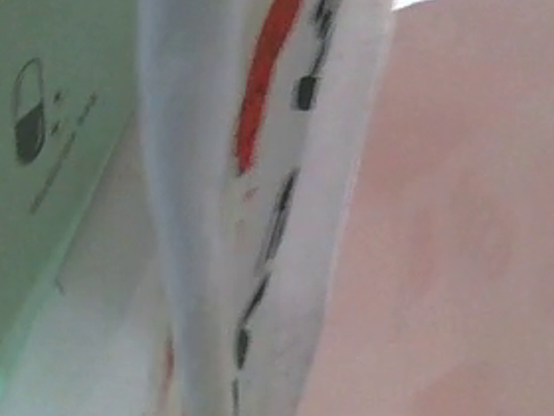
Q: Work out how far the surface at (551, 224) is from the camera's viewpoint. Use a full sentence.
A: Along the camera's viewing axis, the surface at (551, 224) is 39.2 cm out.
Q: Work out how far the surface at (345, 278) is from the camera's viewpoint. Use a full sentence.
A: Along the camera's viewing axis, the surface at (345, 278) is 37.9 cm out.
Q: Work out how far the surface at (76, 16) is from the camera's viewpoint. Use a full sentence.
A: Along the camera's viewing axis, the surface at (76, 16) is 25.4 cm out.
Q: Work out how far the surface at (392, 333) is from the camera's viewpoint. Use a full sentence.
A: Along the camera's viewing axis, the surface at (392, 333) is 37.5 cm out.
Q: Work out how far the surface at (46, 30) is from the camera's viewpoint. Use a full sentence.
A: Along the camera's viewing axis, the surface at (46, 30) is 23.5 cm out.
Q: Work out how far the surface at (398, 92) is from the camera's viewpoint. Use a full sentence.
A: Along the camera's viewing axis, the surface at (398, 92) is 40.0 cm out.
